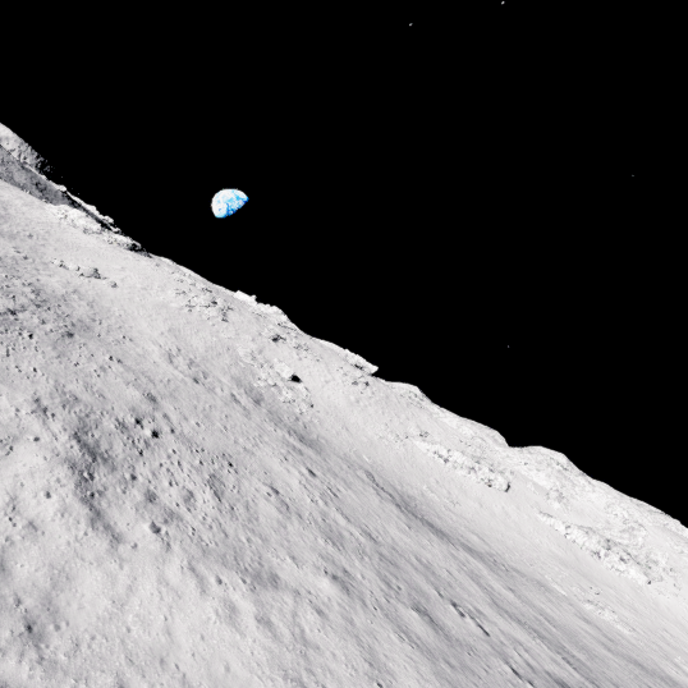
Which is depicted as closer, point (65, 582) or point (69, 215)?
point (65, 582)

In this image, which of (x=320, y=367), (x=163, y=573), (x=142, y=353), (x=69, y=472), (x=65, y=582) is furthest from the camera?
(x=320, y=367)

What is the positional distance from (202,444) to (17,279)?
19.6 metres

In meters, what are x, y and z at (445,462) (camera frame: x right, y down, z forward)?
(12.14, 14.10, 47.69)

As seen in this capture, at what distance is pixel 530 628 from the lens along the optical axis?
823 inches

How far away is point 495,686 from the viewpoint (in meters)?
13.8

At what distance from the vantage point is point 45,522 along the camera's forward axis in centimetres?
1132

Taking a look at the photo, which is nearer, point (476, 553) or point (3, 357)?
point (3, 357)

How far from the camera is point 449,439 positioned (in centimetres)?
5572

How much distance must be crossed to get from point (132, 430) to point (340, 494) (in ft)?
40.7

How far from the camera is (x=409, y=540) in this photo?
23.8 meters

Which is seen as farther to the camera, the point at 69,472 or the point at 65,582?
the point at 69,472

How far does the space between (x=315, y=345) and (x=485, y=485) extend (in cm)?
2946

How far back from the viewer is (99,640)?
9.04 metres

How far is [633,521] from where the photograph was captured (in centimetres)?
5183

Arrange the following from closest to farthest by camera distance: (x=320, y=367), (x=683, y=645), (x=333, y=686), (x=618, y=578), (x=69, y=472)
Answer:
(x=333, y=686), (x=69, y=472), (x=683, y=645), (x=618, y=578), (x=320, y=367)

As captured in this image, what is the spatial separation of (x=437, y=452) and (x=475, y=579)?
24.9m

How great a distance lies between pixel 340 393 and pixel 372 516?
26400 millimetres

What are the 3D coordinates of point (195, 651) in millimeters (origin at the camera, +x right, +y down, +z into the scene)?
(-3513, 7346, 9914)

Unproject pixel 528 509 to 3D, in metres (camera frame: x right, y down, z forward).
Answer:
(21.41, 19.21, 45.95)

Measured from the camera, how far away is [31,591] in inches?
370

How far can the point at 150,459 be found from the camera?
1690cm

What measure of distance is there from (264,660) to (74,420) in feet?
37.7
